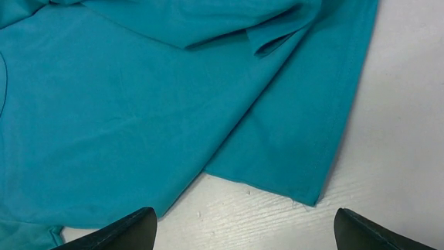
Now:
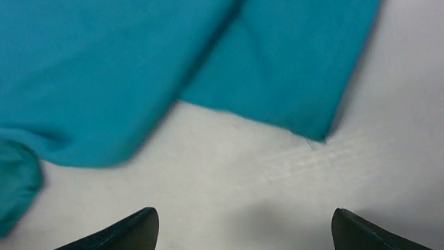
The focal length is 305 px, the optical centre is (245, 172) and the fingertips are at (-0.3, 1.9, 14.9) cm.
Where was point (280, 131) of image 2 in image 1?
[283, 197]
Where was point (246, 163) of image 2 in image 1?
[257, 221]
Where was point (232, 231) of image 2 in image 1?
out of view
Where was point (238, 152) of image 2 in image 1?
[251, 212]
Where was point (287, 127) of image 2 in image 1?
[288, 194]
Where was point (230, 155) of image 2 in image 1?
[245, 215]
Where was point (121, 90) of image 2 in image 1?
[155, 161]
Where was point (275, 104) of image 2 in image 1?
[279, 176]
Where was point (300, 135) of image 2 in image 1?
[297, 201]
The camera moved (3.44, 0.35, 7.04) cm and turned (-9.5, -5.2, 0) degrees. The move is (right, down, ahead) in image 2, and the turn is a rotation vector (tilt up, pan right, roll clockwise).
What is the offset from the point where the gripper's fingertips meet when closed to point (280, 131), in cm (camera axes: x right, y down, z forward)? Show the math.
Same point in image 1: (283, 197)
Lens distortion: small
Without the rotation = (283, 197) rotated by (9.5, 5.2, 0) degrees = (312, 146)
Disparity in x = 312 - 280 = 32 px
Pixels from centre = 312 - 245 = 67 px
Depth = (focal length × move right - pixels from centre × move ahead) / disparity = (305 × 3.44 - 67 × 7.04) / 32 = (1049.2 - 471.68) / 32 = 577.52 / 32 = 18.0 cm
Right of the camera = (x - centre x) × depth / focal length = (280 - 245) × 18.0 / 305 = 2.1 cm
Down from the camera = (y - centre y) × depth / focal length = (131 - 172) × 18.0 / 305 = -2.4 cm
From the fingertips = (right, down, depth) - fingertips = (2.1, -2.4, 18.0) - (-0.3, 1.9, 14.9) = (2.4, -4.3, 3.1) cm
Between the fingers? no
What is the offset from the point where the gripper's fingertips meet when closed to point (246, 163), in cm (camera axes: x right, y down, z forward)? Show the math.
Same point in image 1: (257, 221)
Lens distortion: small
Without the rotation = (257, 221) rotated by (9.5, 5.2, 0) degrees = (285, 170)
Disparity in x = 285 - 246 = 39 px
Pixels from centre = 285 - 245 = 40 px
Depth = (focal length × move right - pixels from centre × move ahead) / disparity = (305 × 3.44 - 40 × 7.04) / 39 = (1049.2 - 281.6) / 39 = 767.6 / 39 = 19.7 cm
Right of the camera = (x - centre x) × depth / focal length = (246 - 245) × 19.7 / 305 = 0.1 cm
Down from the camera = (y - centre y) × depth / focal length = (163 - 172) × 19.7 / 305 = -0.6 cm
From the fingertips = (right, down, depth) - fingertips = (0.1, -0.6, 19.7) - (-0.3, 1.9, 14.9) = (0.4, -2.5, 4.8) cm
Between the fingers? no
